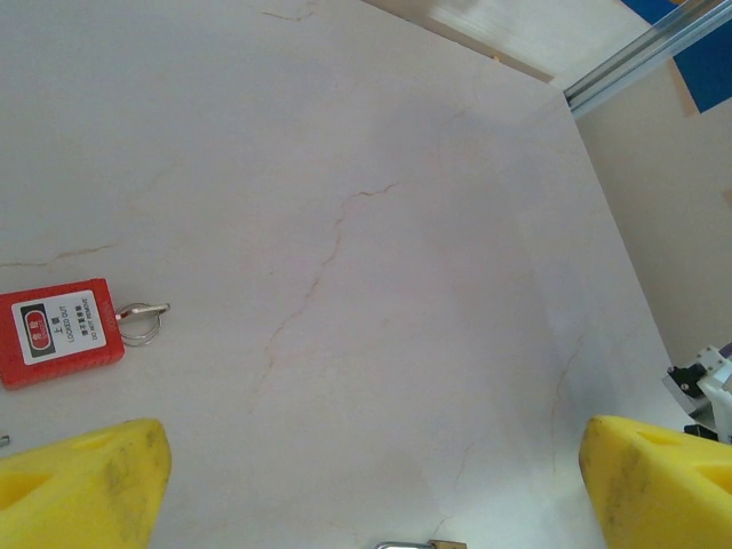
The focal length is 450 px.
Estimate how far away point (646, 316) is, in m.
0.587
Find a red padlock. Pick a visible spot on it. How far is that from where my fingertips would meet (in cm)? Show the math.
Where the fingertips would meet: pixel (374, 441), depth: about 9.4 cm
Red padlock: pixel (60, 334), depth: about 19.3 cm
Forward = object depth - fingertip depth = 19.3 - 9.4 = 9.9 cm
Right of the fingertips: about -13.4 cm
Down from the fingertips: about -0.9 cm
Total distance = sqrt(forward^2 + right^2 + down^2) = sqrt(9.9^2 + (-13.4)^2 + (-0.9)^2) = 16.7 cm
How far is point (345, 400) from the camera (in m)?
0.286
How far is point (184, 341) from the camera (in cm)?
24.2
